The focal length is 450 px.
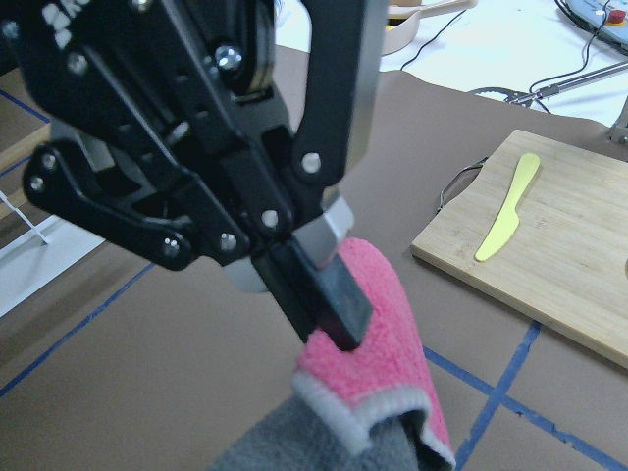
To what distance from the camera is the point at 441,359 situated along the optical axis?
42.0 cm

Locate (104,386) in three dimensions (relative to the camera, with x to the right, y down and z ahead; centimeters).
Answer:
(-21.5, 15.5, 46.2)

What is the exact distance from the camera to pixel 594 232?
46.6cm

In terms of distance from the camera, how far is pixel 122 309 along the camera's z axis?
52.4cm

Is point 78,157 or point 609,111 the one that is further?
point 609,111

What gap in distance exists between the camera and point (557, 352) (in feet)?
1.332

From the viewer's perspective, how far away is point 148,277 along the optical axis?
55.1 centimetres

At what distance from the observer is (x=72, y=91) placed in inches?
5.31

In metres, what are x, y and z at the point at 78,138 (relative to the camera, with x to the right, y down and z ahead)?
(-0.079, -0.032, 0.151)

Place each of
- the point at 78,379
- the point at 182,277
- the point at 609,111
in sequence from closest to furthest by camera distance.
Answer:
1. the point at 78,379
2. the point at 182,277
3. the point at 609,111

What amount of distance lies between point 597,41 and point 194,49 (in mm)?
949

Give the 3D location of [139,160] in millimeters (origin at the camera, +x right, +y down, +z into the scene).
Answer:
(-55, -23, 143)

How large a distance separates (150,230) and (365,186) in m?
0.453

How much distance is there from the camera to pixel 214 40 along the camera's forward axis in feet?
0.399

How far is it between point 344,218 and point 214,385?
35.1cm

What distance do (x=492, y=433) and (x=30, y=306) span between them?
20.82 inches

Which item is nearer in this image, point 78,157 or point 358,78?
point 358,78

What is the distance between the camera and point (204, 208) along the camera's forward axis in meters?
0.147

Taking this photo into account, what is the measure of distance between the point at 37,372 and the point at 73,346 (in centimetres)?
4.2

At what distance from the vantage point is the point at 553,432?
1.194 ft

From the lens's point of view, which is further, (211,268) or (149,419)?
(211,268)

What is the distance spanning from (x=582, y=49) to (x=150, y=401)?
904 millimetres

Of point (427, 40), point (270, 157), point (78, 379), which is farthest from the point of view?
point (427, 40)
